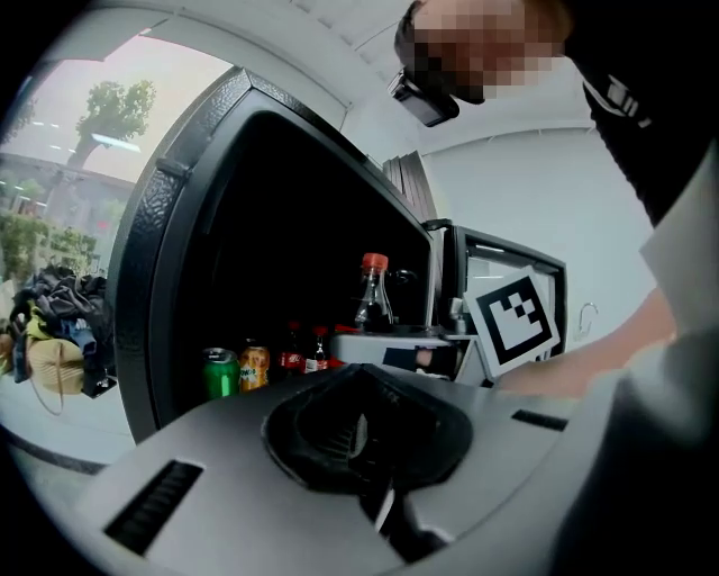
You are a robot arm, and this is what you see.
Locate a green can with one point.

[220, 371]

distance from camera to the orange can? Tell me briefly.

24.3 cm, roughly.

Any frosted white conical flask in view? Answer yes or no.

No.

